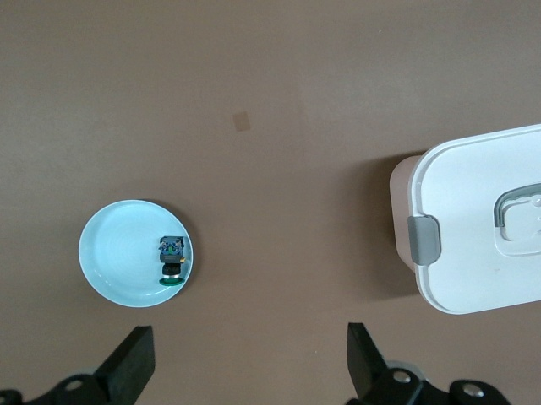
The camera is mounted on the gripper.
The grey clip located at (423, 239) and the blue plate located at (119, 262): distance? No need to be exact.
Roughly 47 cm in a straight line.

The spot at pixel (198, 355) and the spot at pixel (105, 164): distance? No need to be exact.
Roughly 37 cm in a straight line.

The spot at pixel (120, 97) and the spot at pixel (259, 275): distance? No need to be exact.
Roughly 37 cm in a straight line.

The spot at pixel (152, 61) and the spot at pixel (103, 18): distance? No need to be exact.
Roughly 9 cm in a straight line.

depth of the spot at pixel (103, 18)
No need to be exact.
That's 49 cm.

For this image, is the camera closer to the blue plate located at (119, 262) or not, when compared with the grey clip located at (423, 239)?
No

